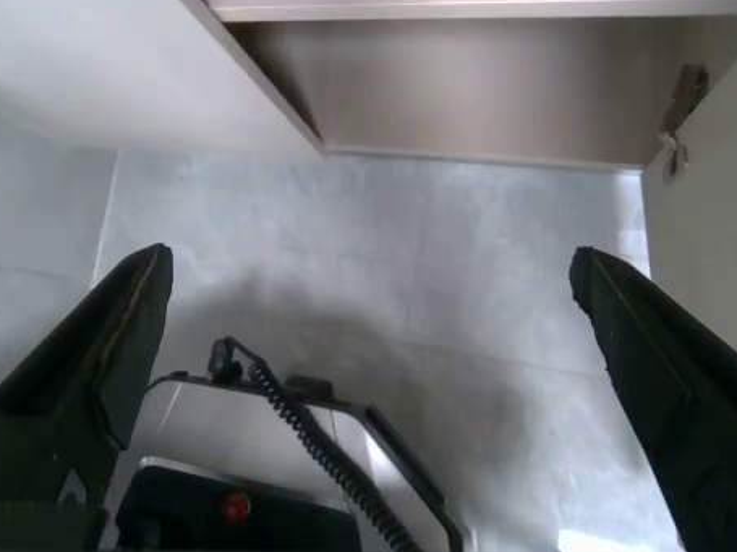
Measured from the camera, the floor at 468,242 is 75.4 centimetres away.
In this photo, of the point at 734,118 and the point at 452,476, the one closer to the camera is the point at 734,118.
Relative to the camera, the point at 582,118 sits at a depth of 61.6 centimetres.
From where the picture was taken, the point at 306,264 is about 80.7 centimetres away.
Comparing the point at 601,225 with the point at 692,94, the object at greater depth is the point at 601,225.
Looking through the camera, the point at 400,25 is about 67.3 centimetres away.
